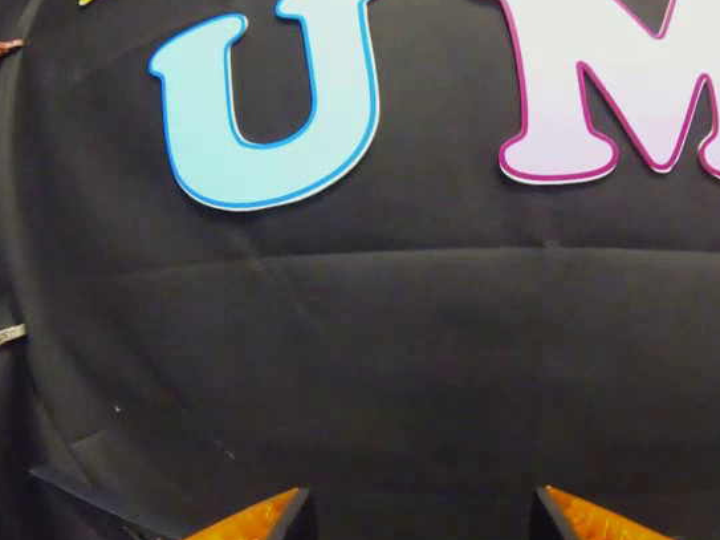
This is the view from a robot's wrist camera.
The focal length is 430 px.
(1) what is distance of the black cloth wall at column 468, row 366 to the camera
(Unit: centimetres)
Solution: 43.3 cm.
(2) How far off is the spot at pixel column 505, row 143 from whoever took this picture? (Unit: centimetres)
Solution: 37.6 cm.
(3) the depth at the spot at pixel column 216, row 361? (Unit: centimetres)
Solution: 54.6 cm.
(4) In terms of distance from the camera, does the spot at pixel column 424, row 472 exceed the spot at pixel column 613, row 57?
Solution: Yes.
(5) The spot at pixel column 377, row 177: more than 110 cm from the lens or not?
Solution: No.
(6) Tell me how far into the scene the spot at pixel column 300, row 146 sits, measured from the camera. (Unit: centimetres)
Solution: 44.2 cm.
